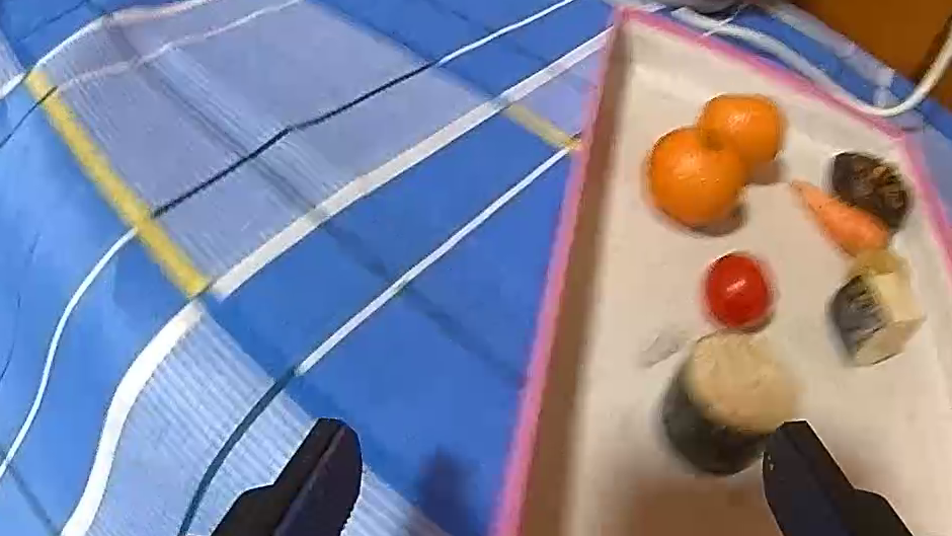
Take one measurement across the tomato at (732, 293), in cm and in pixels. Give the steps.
Actual span ~ 2.5 cm
Edges: (701, 296), (772, 290)
Span in pixels = sqrt((772 - 701)**2 + (296 - 290)**2) = 71 px
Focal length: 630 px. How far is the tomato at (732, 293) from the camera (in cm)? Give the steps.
Distance = focal length * actual span / span in pixels = 630 * 2.5 / 71 = 22.2 cm
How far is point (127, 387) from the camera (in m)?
0.148
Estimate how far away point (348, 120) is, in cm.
23.7
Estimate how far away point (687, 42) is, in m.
0.317
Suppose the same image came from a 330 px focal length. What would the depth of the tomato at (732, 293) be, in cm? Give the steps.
Distance = focal length * actual span / span in pixels = 330 * 2.5 / 71 = 11.6 cm
